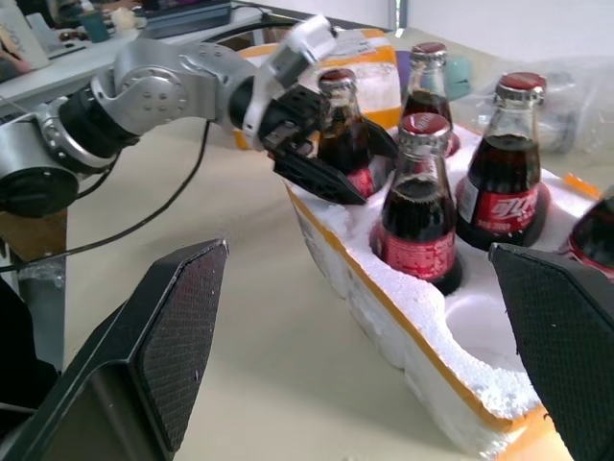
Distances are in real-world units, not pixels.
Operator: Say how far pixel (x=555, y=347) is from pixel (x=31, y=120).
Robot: About 399mm
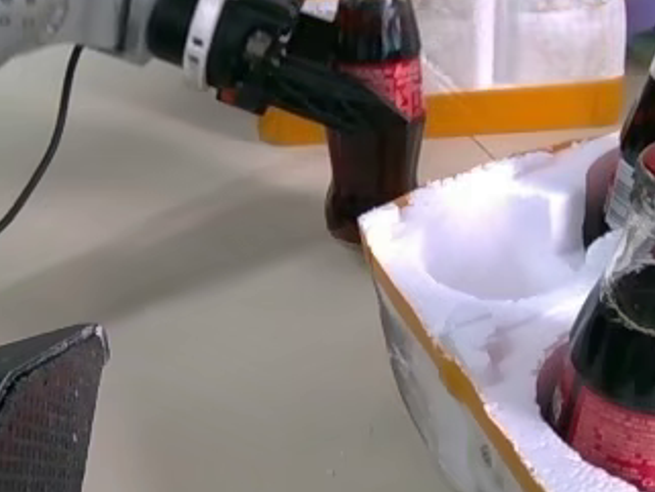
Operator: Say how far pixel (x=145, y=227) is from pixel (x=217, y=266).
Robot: About 71mm
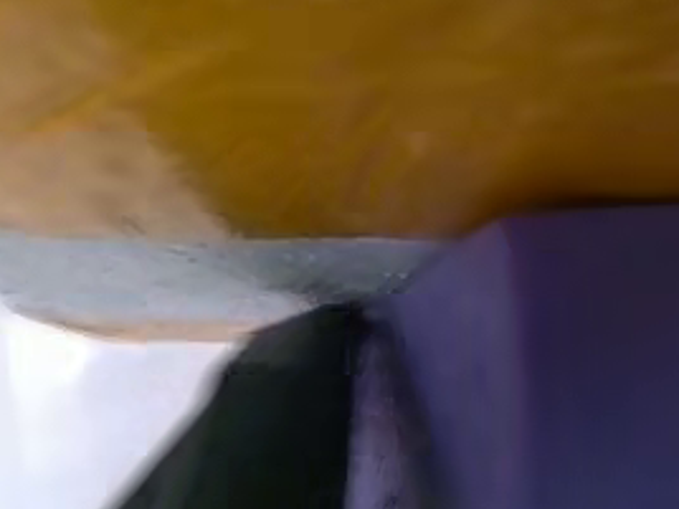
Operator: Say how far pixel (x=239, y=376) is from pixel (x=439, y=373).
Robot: About 17mm
